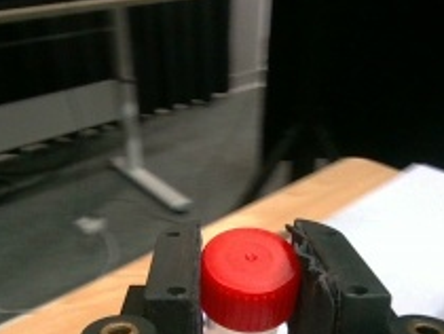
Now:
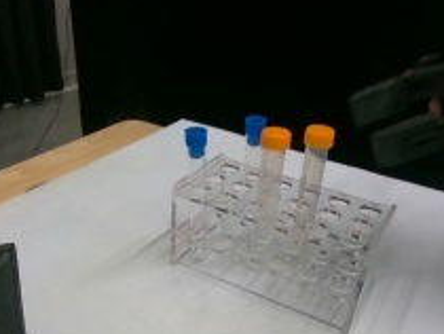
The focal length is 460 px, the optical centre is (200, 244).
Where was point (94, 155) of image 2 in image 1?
[330, 201]
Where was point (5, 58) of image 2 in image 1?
[183, 62]
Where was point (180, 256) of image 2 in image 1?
out of view
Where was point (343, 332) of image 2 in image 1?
out of view
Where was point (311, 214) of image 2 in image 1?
out of view
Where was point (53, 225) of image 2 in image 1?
hidden
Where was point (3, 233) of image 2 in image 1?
hidden
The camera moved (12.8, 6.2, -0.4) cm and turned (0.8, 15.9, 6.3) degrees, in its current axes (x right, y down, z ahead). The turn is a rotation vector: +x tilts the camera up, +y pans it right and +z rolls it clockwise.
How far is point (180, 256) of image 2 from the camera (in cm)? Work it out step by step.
Same point in image 1: out of view, so can't triangulate
Depth by eye ≈ 39.6 cm
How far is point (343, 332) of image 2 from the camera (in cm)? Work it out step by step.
Same point in image 1: out of view, so can't triangulate
Depth by eye ≈ 33.3 cm
